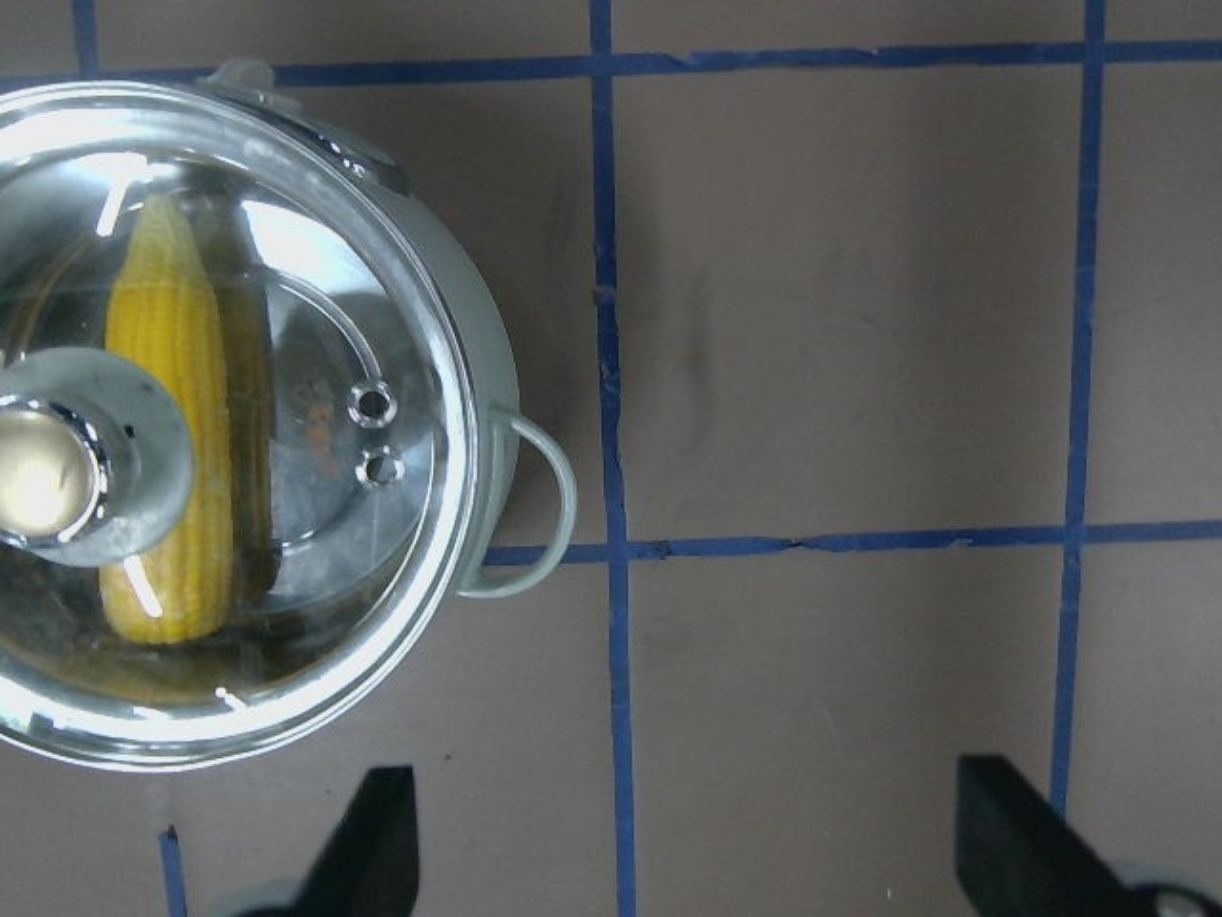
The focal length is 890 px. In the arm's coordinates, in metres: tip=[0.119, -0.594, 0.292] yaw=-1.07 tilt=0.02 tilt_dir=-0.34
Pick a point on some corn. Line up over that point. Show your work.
Corn: pixel (167, 593)
Where the gripper would land: (629, 517)
Gap right in the image ≈ -0.191 m
Gap up in the image ≈ -0.010 m
Image right, in the arm's axes = (cos(yaw), sin(yaw)) = (cos(-1.07), sin(-1.07)) = (0.480, -0.877)
Image up, in the arm's axes = (-sin(yaw), cos(yaw)) = (0.877, 0.480)
Move = gap right * image right + gap up * image up = -0.191 * (0.480, -0.877) + (-0.010) * (0.877, 0.480) = (-0.100, 0.163) m
New position = tip + move = (0.119, -0.594) + (-0.100, 0.163) = (0.019, -0.431) m
Length of the move = sqrt((-0.100)^2 + 0.163^2) = 0.191 m
Lined up before moving (within 0.02 m)? 0.191 >= 0.02, so no
